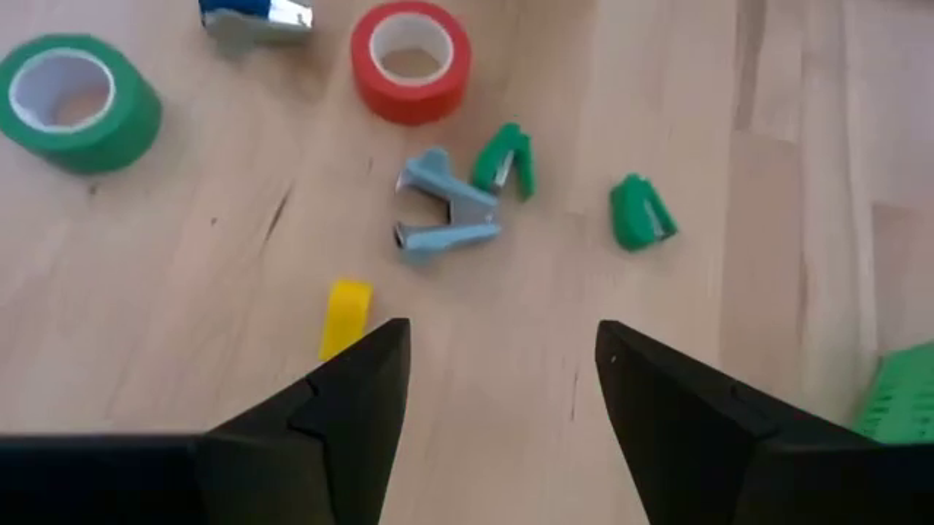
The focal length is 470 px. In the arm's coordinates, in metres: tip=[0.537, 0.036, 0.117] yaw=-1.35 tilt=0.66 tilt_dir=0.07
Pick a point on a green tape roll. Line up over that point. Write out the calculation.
Green tape roll: pixel (63, 66)
Spot straight below the gripper: (456, 373)
Offset right in the picture ≈ -0.189 m
Offset up in the picture ≈ 0.138 m
Picture right, in the arm's axes = (cos(yaw), sin(yaw)) = (cos(-1.35), sin(-1.35)) = (0.219, -0.976)
Picture up, in the arm's axes = (-sin(yaw), cos(yaw)) = (0.976, 0.219)
Move = offset right × picture right + offset up × picture up = -0.189 × (0.219, -0.976) + 0.138 × (0.976, 0.219) = (0.093, 0.215) m
Target = tip + move = (0.537, 0.036) + (0.093, 0.215) = (0.630, 0.251) m
Distance to move = √(0.093² + 0.215²) = 0.234 m
Lined up before moving (within 0.02 m)? 0.234 ≥ 0.02, so no
